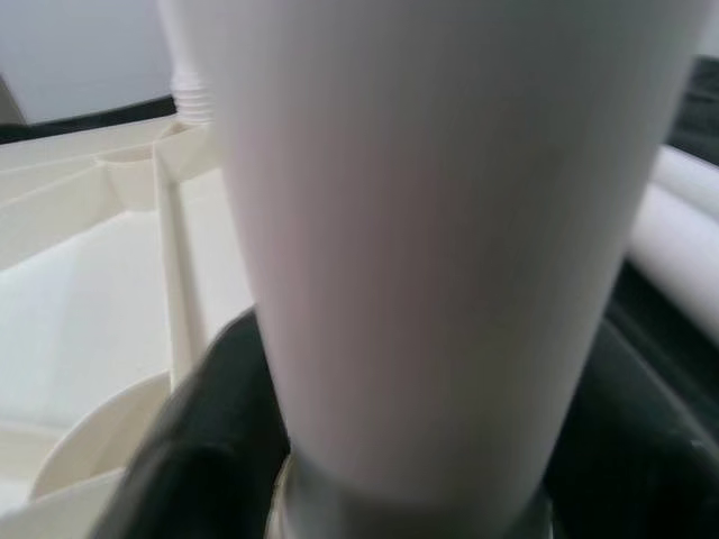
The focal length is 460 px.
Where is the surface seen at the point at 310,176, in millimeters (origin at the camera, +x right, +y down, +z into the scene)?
(-6, -10, 52)

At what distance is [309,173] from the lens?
0.170 ft

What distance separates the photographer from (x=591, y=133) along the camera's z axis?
49 mm

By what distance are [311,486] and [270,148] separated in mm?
44

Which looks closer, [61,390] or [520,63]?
[520,63]

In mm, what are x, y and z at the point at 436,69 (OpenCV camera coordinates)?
(7, -19, 43)

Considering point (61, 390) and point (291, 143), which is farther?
point (61, 390)

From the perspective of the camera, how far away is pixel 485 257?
0.052 m

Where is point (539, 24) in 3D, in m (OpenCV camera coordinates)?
(0.016, -0.022, 0.041)

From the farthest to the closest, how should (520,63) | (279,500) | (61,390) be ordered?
(61,390)
(279,500)
(520,63)

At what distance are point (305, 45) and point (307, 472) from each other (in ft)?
0.170

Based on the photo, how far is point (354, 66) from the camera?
4.5 centimetres

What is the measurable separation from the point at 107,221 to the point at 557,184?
28.1 cm

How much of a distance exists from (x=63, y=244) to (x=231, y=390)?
252mm

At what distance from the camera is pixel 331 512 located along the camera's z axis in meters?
0.061

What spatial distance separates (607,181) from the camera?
0.198ft

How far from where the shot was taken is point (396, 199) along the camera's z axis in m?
0.049

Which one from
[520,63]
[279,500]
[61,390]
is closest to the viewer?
[520,63]

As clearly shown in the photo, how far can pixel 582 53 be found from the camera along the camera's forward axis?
43 millimetres

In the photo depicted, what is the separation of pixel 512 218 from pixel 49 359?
8.21 inches

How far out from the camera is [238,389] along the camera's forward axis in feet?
0.193
